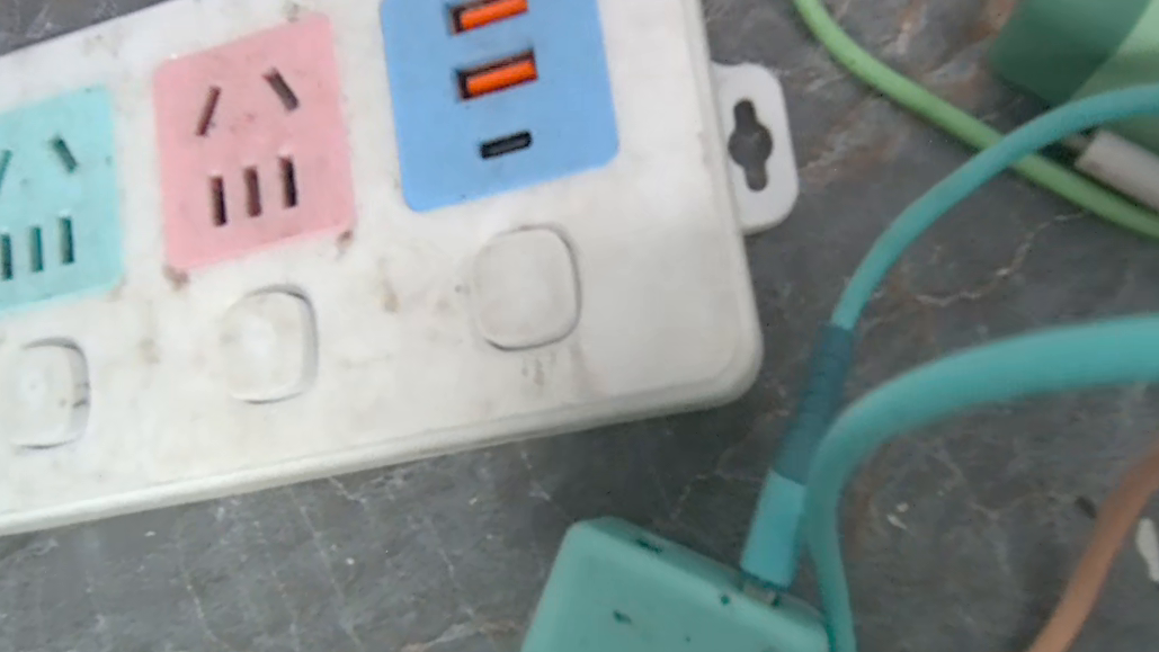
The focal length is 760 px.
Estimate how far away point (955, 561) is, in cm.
12.2
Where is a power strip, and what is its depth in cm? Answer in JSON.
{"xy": [347, 215], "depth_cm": 11.7}
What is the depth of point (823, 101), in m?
0.13
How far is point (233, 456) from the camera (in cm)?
11.7
